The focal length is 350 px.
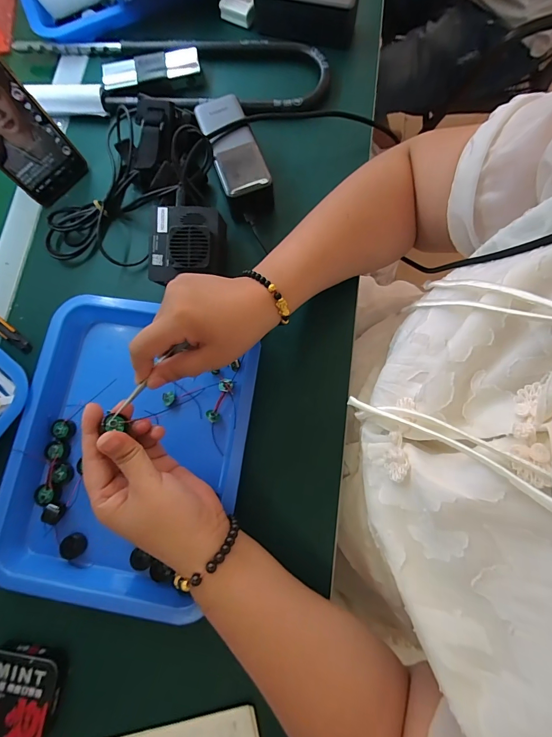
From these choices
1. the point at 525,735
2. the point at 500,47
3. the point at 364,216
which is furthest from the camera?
the point at 500,47

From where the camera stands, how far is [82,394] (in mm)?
376

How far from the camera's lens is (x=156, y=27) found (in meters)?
0.466

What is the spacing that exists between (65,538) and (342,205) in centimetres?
41.8

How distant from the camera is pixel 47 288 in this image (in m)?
0.410

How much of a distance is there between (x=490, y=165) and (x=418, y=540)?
11.07 inches

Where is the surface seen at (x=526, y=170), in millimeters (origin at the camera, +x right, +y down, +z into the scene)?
(175, -139, 237)

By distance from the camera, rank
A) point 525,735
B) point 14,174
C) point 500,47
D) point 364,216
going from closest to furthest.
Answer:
1. point 525,735
2. point 364,216
3. point 14,174
4. point 500,47

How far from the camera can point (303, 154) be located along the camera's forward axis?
1.357 feet

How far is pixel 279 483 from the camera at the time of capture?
0.349 meters

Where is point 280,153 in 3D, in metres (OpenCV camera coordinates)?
(0.005, -0.264, 0.411)

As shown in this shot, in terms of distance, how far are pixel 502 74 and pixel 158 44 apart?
750mm

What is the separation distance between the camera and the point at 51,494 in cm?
35.4

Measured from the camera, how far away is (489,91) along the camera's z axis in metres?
0.788

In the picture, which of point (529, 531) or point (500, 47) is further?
point (500, 47)

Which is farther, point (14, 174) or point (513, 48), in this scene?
point (513, 48)

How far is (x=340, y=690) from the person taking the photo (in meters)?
0.273

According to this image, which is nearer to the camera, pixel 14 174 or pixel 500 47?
pixel 14 174

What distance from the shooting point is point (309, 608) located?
29.3 cm

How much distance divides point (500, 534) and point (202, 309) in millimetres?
240

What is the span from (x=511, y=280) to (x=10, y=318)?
19.36 inches

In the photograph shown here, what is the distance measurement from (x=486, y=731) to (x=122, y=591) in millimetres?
284

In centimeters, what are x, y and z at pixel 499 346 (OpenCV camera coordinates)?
(14.6, -1.5, 22.8)
